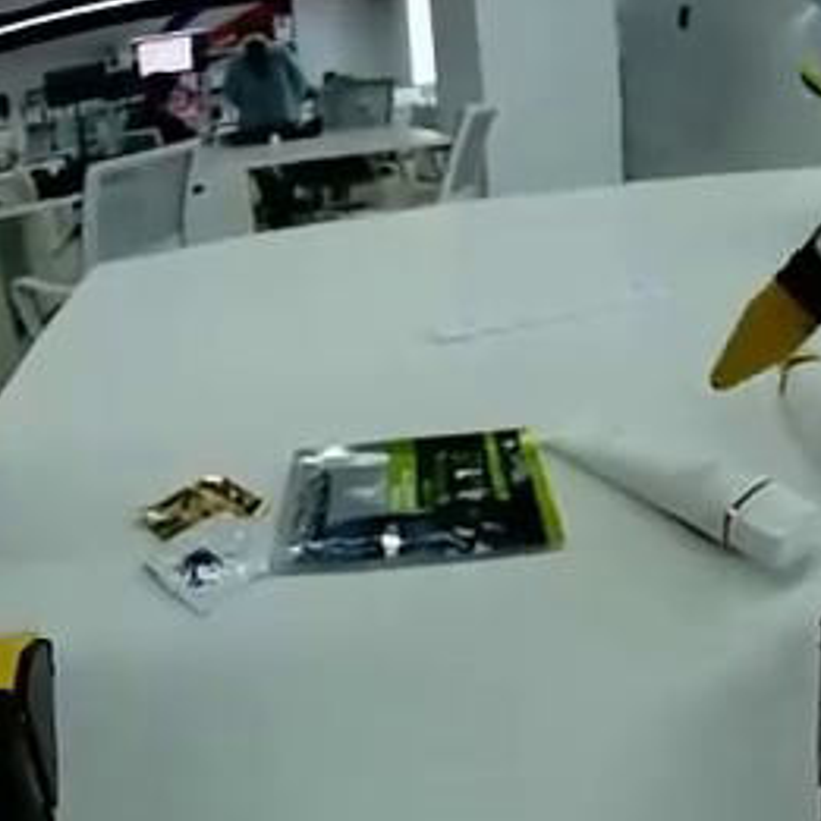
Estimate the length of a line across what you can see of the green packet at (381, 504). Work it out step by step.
Real size: about 15.9 cm
Endpoints: (282, 513), (548, 489)
Size in the image = sqrt((548 - 282)^2 + (513 - 489)^2) = 267 px
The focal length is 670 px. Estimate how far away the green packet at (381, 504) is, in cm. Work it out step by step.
Depth = focal length * real size / size in the image = 670 * 15.9 / 267 = 39.9 cm
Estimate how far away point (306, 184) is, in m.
3.397
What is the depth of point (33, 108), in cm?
496.3
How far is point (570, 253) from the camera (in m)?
0.845
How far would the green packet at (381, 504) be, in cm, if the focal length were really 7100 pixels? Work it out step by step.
Depth = focal length * real size / size in the image = 7100 * 15.9 / 267 = 422.8 cm
